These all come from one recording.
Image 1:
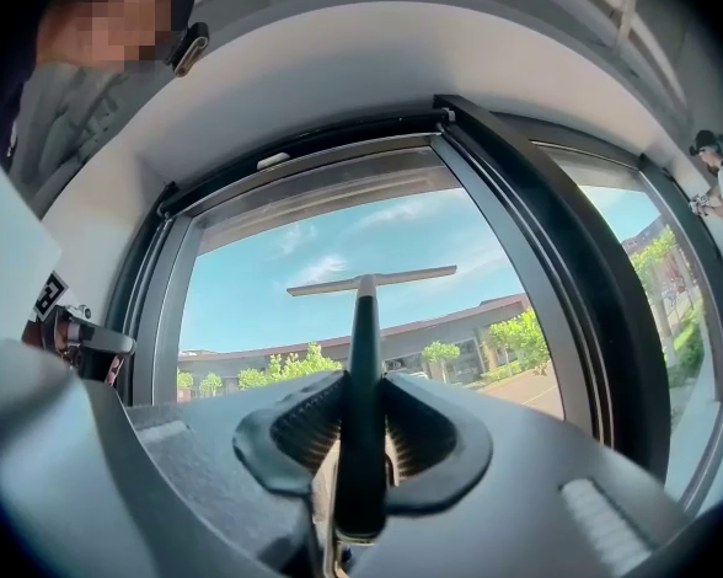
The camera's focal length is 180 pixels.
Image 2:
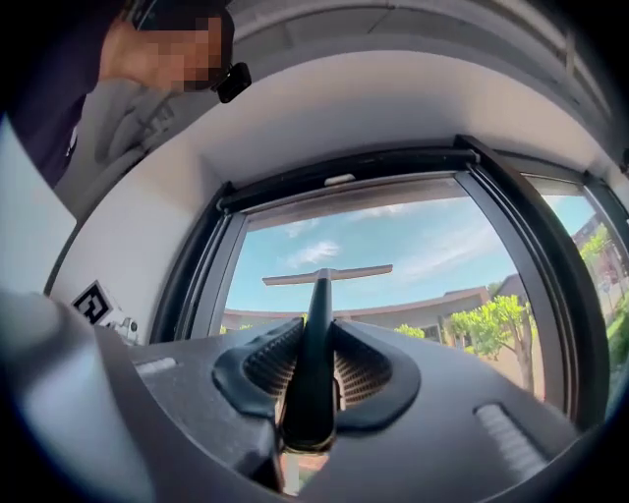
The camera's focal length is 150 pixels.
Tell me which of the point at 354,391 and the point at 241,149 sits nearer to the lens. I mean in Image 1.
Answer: When the point at 354,391 and the point at 241,149 are compared by distance to the camera, the closer is the point at 354,391.
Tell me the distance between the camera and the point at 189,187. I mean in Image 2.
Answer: Looking through the camera, the point at 189,187 is about 37.0 cm away.
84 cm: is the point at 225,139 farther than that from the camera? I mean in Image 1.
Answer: no
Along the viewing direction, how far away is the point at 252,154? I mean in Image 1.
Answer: Seen from the camera, the point at 252,154 lies at a depth of 32.2 cm.
